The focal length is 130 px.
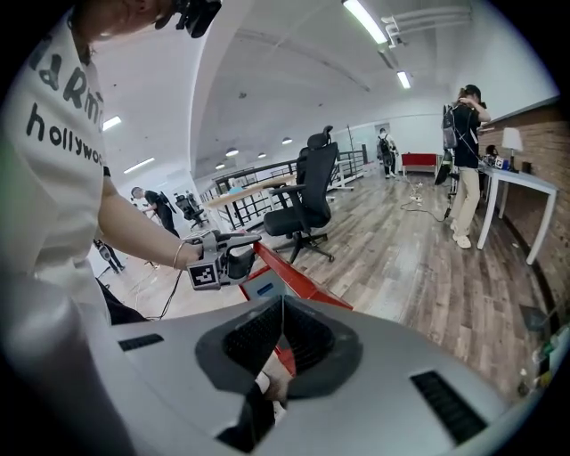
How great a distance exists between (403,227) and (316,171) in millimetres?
1250

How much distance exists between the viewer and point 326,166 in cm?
97.1

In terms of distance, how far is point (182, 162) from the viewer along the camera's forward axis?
14.097 feet

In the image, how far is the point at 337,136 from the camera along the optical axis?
15.487 feet

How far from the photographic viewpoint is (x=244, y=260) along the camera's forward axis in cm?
31.8

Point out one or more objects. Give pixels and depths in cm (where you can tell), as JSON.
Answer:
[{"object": "lid", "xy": [297, 280]}, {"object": "black office chair", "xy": [313, 191], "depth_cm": 116.9}]

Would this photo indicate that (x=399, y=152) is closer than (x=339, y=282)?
No

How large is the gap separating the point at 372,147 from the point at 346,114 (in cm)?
179.7

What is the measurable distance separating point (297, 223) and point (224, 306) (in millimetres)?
919

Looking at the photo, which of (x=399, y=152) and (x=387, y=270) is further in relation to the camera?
(x=399, y=152)

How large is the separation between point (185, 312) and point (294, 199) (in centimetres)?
139.9

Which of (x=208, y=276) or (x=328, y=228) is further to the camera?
(x=328, y=228)

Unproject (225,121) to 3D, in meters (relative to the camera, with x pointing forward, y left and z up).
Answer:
(3.599, 1.958, 3.680)

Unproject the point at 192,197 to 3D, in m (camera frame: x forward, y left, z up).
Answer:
(5.336, 4.122, 1.514)

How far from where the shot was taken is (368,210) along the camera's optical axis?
1.93 m

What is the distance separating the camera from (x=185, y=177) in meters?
4.92

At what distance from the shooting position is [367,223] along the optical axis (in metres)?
1.62

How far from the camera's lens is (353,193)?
114.05 inches
